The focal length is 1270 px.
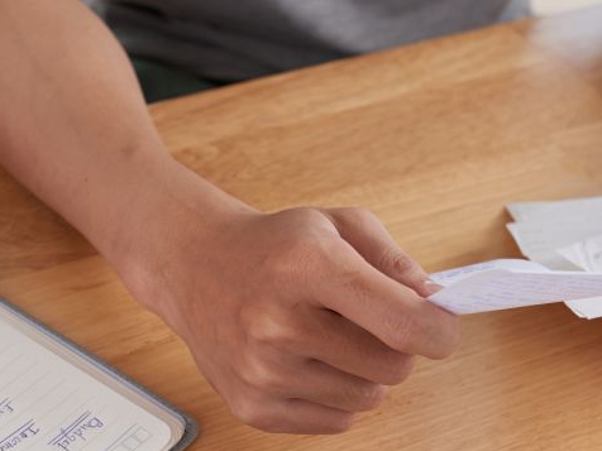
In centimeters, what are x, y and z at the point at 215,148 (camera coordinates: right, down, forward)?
(-6, -5, 82)

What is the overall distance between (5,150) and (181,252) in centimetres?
18

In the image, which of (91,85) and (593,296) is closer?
(593,296)

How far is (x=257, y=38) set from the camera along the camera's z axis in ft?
3.74

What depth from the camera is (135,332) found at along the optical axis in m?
0.69

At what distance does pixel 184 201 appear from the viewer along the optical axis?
0.68 m

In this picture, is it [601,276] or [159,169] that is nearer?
[601,276]

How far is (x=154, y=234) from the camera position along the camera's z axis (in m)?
0.67

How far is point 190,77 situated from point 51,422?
583mm

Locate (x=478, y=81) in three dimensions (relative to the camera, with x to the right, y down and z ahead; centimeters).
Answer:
(12, -10, 91)

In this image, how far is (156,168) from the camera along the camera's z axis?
703mm

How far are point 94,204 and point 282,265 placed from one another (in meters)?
0.16

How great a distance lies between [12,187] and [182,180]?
145 millimetres

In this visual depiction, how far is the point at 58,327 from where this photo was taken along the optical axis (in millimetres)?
686

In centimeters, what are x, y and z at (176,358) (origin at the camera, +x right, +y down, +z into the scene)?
(-7, 7, 68)

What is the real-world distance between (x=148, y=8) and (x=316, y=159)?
41cm

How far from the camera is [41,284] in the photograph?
714 mm

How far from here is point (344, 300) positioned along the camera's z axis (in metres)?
0.58

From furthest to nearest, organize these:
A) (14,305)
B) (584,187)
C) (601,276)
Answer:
(584,187)
(14,305)
(601,276)

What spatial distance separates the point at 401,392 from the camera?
67 centimetres

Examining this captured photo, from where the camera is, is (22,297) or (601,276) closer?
(601,276)

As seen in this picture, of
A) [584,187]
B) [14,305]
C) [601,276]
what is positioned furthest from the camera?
[584,187]

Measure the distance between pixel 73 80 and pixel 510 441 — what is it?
13.2 inches
